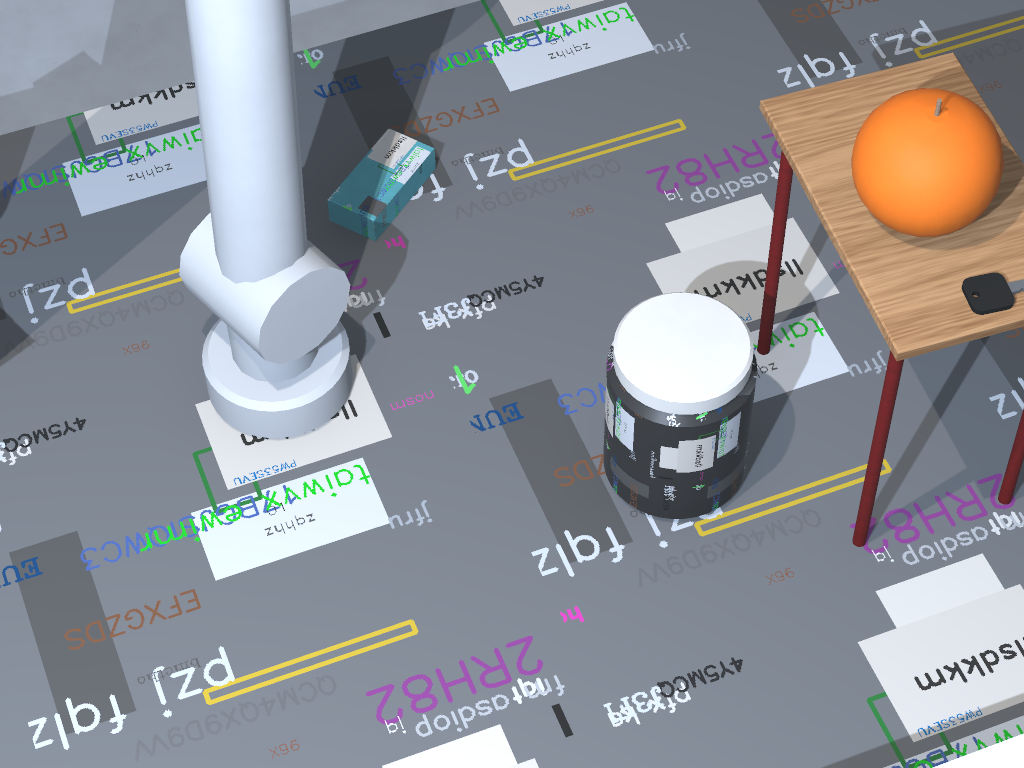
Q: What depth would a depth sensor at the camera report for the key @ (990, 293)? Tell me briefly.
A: The range from the camera to the key @ (990, 293) is 115 centimetres.
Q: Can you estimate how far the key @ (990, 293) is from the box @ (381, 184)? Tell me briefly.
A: The direct distance between the box @ (381, 184) and the key @ (990, 293) works out to 45 centimetres.
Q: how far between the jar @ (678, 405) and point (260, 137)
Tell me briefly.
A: distance from the jar @ (678, 405) to point (260, 137) is roughly 27 centimetres
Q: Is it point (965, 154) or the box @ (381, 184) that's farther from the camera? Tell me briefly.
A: For point (965, 154) versus the box @ (381, 184), the deeper object is the box @ (381, 184).
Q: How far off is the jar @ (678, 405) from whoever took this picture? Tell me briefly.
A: The distance from the camera to the jar @ (678, 405) is 123 centimetres.
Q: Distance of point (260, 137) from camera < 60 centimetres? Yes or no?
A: No
